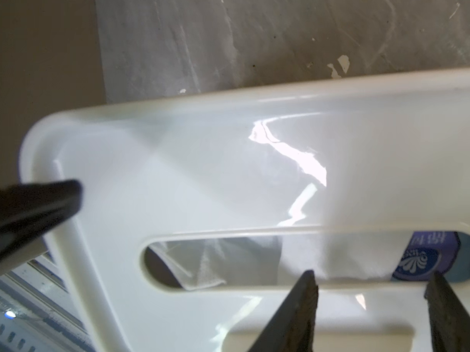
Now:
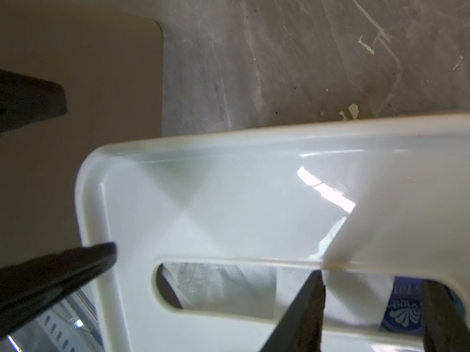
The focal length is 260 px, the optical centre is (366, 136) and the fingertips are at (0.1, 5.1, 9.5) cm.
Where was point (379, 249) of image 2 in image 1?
[388, 206]
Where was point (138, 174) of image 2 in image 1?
[100, 147]
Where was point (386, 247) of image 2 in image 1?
[395, 203]
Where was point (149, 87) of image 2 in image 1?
[82, 34]
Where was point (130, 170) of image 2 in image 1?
[90, 142]
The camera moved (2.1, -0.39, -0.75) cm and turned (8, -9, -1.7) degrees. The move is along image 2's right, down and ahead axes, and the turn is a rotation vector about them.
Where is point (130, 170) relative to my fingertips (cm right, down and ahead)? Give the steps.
In image 1: (90, 142)
Lens distortion: small
Without the rotation = (90, 142) rotated by (-8, 9, 1.7) degrees = (162, 169)
Disparity in x = 162 − 130 = 32 px
Pixels from centre = 162 − 366 = -204 px
Depth = (focal length × move right − pixels from centre × move ahead) ÷ disparity = (260 × 2.1 − (-204) × (-0.75)) ÷ 32 = (546 − 153) ÷ 32 = 393 ÷ 32 = 12.3 cm
Right of the camera = (x − centre x) × depth ÷ focal length = (130 − 366) × 12.3 ÷ 260 = -11.2 cm
Down from the camera = (y − centre y) × depth ÷ focal length = (170 − 136) × 12.3 ÷ 260 = 1.6 cm
Offset = (right, down, depth) − fingertips = (-11.2, 1.6, 12.3) − (0.1, 5.1, 9.5) = (-11.3, -3.5, 2.8) cm
Between the fingers? no
